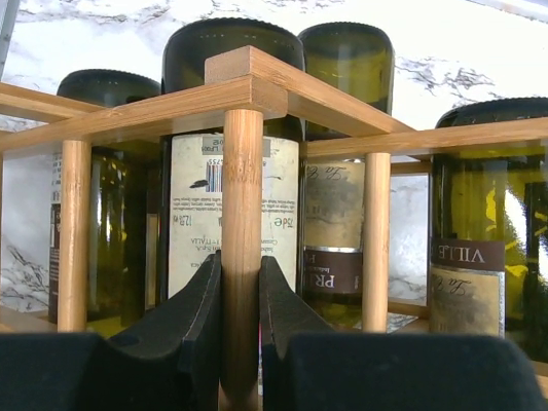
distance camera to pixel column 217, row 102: 13.4cm.
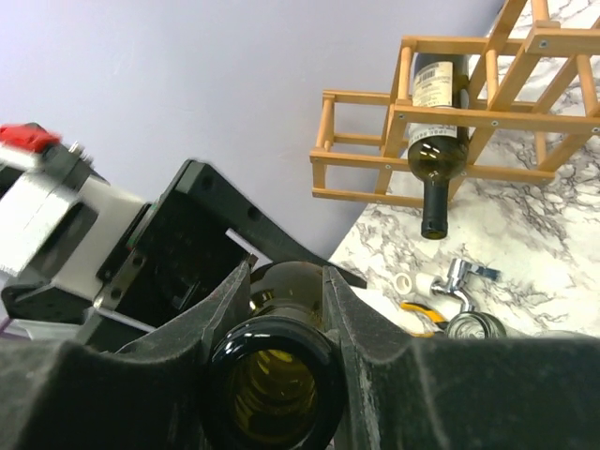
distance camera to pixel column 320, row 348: 8.3cm.
